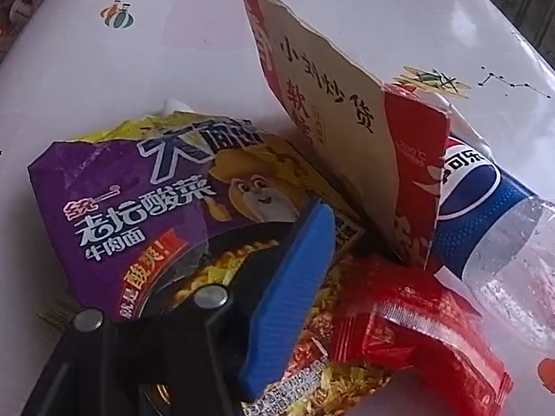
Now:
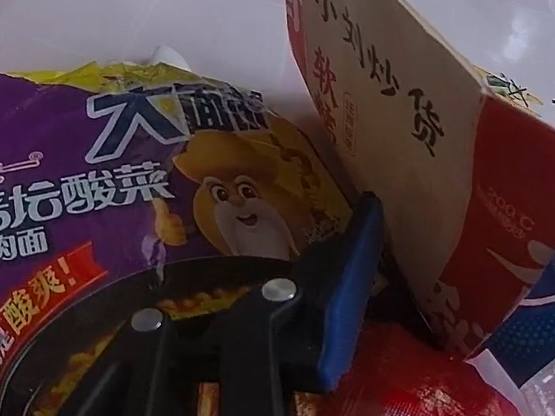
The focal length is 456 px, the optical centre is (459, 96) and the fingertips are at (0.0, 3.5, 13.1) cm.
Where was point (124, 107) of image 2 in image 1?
[164, 145]
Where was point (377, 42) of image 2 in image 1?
[326, 71]
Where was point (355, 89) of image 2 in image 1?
[318, 103]
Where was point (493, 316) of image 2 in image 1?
[428, 228]
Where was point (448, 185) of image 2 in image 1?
[385, 150]
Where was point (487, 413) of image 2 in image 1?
[444, 300]
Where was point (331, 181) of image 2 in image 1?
[313, 170]
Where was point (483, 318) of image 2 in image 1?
[424, 232]
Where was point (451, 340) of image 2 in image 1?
[412, 257]
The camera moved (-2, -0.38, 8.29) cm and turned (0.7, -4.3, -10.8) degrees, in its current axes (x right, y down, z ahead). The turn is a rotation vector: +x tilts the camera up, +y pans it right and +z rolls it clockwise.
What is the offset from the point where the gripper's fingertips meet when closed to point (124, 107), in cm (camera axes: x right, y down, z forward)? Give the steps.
In image 1: (164, 145)
Lens distortion: noticeable, but triangulation still works here
With the camera's turn undone = (164, 145) rotated by (-0.7, 4.3, 10.8) degrees = (206, 98)
Shift in x = 206 − 124 = 82 px
Pixels from centre = 206 − 459 = -253 px
Depth = (focal length × move right − pixels from centre × move ahead) / shift = (456 × (-2) − (-253) × 8.29) / 82 = (-912 − (-2097.37)) / 82 = 1185.37 / 82 = 14.5 cm
Right of the camera ≈ -13.3 cm
Down from the camera ≈ 0.4 cm
From the fingertips = (right, down, depth) − fingertips = (-13.3, 0.4, 14.5) − (0.0, 3.5, 13.1) = (-13.3, -3.1, 1.4) cm
Between the fingers? no
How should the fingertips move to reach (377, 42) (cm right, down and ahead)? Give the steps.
In image 1: (326, 71)
Lens distortion: too large to triangulate
Estimated depth ≈ 12.1 cm
Right of the camera = (x − centre x) × depth / focal length = (377 − 459) × 12.1 / 456 = -2.2 cm
Down from the camera = (y − centre y) × depth / focal length = (42 − 96) × 12.1 / 456 = -1.4 cm
From the fingertips = (right, down, depth) − fingertips = (-2.2, -1.4, 12.1) − (0.0, 3.5, 13.1) = (-2.2, -4.9, -1.0) cm
Between the fingers? no
